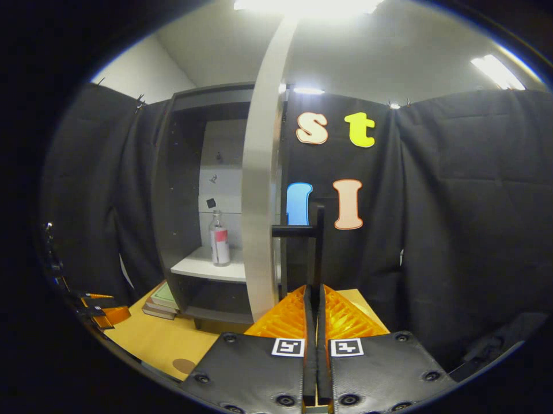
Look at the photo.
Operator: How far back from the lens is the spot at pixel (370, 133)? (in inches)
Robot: 36.6 inches.
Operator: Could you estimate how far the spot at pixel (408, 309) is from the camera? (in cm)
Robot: 62.9 centimeters.
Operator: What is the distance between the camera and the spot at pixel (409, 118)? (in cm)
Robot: 78.6 centimeters.
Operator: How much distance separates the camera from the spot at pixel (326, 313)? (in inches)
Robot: 3.3 inches.
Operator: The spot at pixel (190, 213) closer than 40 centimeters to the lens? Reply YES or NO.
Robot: NO.
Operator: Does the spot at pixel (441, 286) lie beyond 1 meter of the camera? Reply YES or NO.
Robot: NO.
